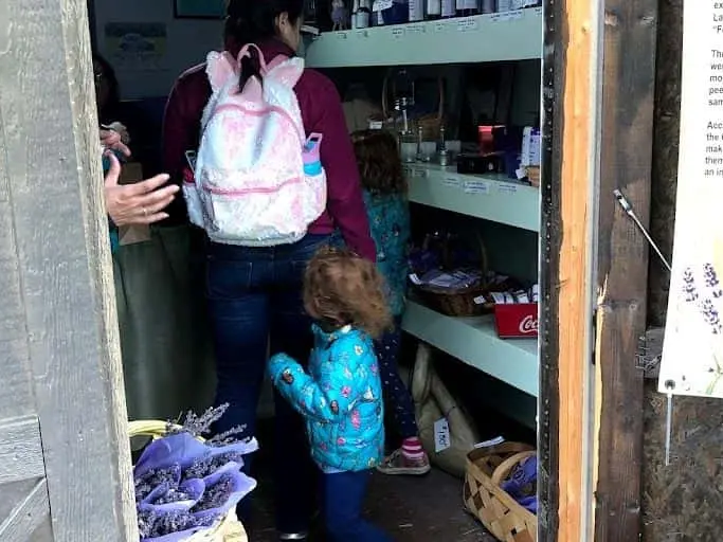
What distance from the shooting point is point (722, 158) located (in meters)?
1.72

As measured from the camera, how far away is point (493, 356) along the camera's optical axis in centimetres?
316

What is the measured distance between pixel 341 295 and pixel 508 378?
0.88 meters

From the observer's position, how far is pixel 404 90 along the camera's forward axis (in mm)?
4146

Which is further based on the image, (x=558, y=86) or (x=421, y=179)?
(x=421, y=179)

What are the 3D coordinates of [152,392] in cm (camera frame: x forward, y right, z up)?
(349, -79, -46)

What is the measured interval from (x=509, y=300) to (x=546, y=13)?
1.53 m

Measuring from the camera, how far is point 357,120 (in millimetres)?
4055

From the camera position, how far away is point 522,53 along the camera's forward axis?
2.76 metres

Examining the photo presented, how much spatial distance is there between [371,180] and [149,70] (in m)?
2.23

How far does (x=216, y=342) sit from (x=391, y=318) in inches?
22.3

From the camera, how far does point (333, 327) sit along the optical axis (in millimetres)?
2521

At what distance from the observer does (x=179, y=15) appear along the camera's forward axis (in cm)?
511

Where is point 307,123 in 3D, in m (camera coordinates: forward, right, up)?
(2.66, -0.16, 0.43)

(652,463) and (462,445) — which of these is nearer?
(652,463)

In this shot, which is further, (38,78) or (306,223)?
(306,223)

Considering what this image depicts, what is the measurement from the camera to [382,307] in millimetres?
2537

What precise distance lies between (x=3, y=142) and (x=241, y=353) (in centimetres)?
141

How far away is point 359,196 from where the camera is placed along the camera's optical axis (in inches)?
109

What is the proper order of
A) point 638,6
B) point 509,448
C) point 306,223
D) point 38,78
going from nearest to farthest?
point 38,78 < point 638,6 < point 306,223 < point 509,448

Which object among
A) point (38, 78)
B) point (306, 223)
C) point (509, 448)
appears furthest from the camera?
point (509, 448)

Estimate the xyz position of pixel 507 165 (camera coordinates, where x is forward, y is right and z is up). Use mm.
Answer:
(3176, 507, 366)

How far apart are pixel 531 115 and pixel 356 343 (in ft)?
5.12
